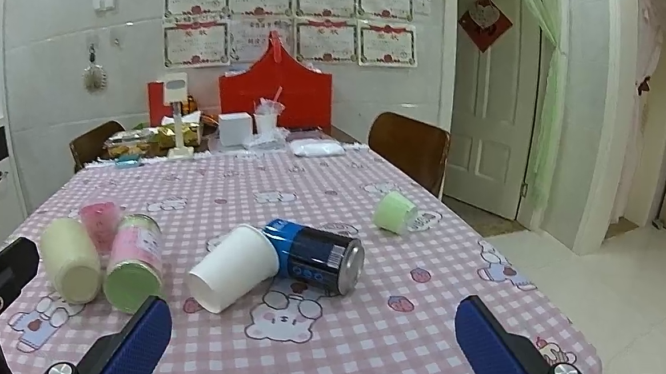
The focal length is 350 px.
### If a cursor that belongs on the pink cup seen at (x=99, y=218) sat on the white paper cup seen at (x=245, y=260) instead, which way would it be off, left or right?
right

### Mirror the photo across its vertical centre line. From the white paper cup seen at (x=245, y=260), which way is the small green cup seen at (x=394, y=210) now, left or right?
left

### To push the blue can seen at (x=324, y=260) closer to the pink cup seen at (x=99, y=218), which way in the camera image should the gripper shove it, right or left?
left

